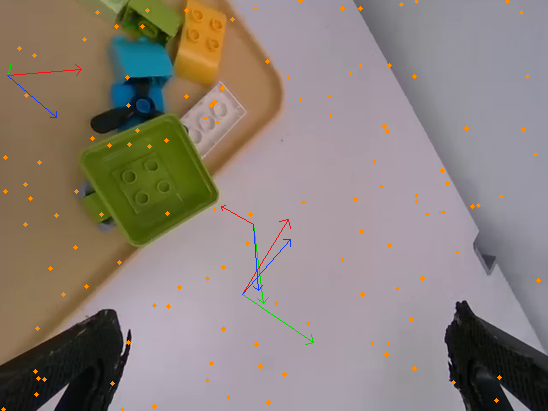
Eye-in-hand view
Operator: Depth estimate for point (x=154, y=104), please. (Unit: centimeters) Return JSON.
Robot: {"answer_cm": 22.7}
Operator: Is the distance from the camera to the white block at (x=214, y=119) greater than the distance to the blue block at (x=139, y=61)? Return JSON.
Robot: {"answer": true}
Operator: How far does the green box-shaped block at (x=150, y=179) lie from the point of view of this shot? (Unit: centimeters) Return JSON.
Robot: {"answer_cm": 22.5}
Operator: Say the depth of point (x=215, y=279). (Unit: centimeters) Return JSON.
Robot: {"answer_cm": 27.4}
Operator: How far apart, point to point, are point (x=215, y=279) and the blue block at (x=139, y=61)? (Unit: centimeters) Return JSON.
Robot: {"answer_cm": 17.0}
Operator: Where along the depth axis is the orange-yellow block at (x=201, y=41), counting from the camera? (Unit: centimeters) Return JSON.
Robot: {"answer_cm": 25.2}
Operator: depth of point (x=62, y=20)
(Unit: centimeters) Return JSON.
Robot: {"answer_cm": 22.1}
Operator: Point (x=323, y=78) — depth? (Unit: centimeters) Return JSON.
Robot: {"answer_cm": 34.3}
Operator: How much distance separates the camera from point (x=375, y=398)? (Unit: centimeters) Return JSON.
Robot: {"answer_cm": 36.8}
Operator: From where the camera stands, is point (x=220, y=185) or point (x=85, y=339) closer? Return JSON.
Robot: {"answer": "point (x=85, y=339)"}
